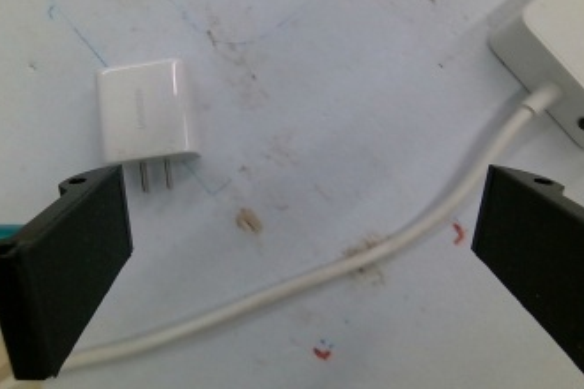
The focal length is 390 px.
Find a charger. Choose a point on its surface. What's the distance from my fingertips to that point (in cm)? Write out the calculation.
Where the fingertips would meet: at (300, 202), depth ≈ 11.4 cm
Charger: at (147, 112), depth ≈ 18.8 cm
Forward = object depth - fingertip depth = 18.8 - 11.4 = 7.4 cm
Right of the fingertips ≈ -6.8 cm
Down from the fingertips ≈ -3.9 cm
Total distance = √(forward² + right² + down²) = √(7.4² + (-6.8)² + (-3.9)²) = 10.8 cm
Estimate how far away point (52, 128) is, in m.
0.216
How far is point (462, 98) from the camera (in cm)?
21.3
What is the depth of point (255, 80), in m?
0.216
